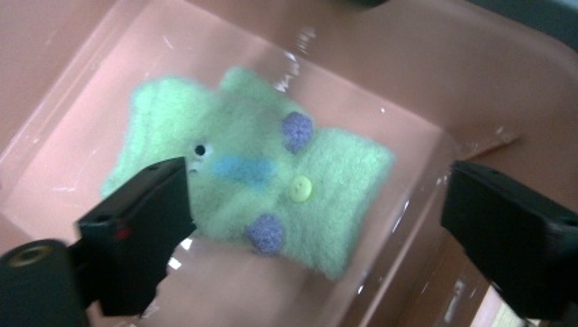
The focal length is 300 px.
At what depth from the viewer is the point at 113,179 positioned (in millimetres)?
123

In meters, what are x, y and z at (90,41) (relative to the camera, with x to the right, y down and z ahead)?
(-0.133, -0.082, 0.197)

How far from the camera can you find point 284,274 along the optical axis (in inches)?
5.99

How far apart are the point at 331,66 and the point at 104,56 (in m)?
0.150

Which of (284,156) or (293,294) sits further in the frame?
(293,294)

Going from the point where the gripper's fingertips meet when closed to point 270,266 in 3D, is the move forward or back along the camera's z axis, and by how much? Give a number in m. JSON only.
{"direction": "forward", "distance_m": 0.040}

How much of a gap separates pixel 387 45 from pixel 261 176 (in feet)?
0.260

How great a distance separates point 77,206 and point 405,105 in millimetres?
195

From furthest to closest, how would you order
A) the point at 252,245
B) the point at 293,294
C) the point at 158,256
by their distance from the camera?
the point at 293,294, the point at 252,245, the point at 158,256

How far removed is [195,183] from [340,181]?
0.060 metres

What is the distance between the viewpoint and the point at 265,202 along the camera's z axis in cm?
12.6

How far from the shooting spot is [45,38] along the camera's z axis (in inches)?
6.92

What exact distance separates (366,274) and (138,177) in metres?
0.117

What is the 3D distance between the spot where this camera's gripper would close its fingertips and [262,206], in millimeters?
26

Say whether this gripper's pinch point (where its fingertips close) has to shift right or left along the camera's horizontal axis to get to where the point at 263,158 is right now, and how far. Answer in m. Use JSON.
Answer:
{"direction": "left", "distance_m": 0.020}

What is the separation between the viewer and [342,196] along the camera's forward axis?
119 mm

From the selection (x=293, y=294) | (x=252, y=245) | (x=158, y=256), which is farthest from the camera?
(x=293, y=294)

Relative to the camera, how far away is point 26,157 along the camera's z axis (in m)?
0.183

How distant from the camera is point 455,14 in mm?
97

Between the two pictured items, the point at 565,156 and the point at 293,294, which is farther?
the point at 293,294

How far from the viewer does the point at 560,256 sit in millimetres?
57

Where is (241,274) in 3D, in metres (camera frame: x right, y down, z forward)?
(-0.025, 0.058, 0.154)

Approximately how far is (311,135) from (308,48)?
66 millimetres

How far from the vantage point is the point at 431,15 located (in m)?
0.103

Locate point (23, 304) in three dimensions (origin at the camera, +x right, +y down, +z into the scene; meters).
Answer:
(-0.044, 0.023, 0.049)

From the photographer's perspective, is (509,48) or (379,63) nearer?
(509,48)

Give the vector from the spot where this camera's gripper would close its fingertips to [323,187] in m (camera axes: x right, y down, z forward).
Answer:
(0.005, 0.002, 0.008)
